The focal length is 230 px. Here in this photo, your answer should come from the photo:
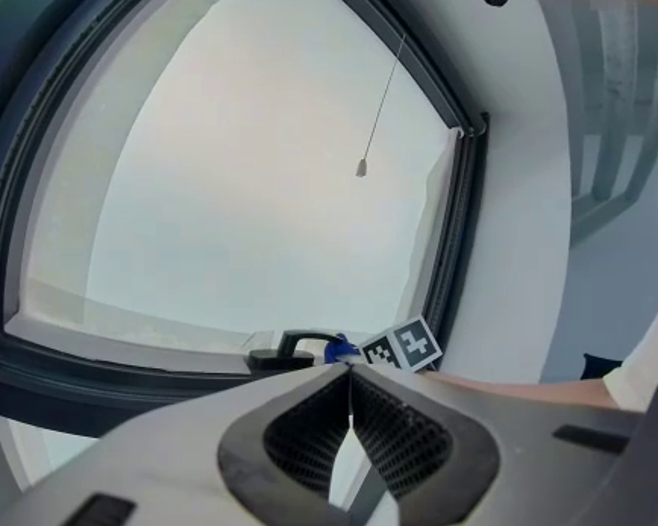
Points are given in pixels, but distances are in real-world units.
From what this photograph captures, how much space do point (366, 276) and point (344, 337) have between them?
136 millimetres

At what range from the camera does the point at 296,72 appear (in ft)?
1.03

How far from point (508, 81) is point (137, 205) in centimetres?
89.3

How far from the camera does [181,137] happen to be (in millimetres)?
248

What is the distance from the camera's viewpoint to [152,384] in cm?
21.9

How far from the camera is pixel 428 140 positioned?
55.6 cm

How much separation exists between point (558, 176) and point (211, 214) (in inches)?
31.32

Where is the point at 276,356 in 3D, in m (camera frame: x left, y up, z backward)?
(0.083, -0.148, -0.347)

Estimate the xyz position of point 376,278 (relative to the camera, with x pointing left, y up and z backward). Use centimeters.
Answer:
(-10.8, -3.5, -51.1)

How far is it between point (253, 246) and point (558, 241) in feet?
2.22

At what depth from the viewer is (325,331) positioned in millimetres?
444

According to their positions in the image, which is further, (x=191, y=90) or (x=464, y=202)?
(x=464, y=202)

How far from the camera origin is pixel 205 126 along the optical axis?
0.26 meters

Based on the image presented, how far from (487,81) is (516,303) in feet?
2.12

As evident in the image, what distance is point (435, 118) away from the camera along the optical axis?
563mm

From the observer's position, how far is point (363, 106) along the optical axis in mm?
405

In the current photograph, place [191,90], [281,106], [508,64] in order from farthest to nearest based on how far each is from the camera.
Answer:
[508,64], [281,106], [191,90]

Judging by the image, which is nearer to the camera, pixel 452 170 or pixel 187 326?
pixel 187 326

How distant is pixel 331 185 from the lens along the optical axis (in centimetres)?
39.6

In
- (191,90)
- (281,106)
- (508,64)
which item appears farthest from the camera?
(508,64)

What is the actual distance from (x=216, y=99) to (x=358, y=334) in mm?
510

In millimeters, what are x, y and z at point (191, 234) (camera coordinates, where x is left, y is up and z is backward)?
(182, 36, -281)

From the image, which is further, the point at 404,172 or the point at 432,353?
the point at 404,172
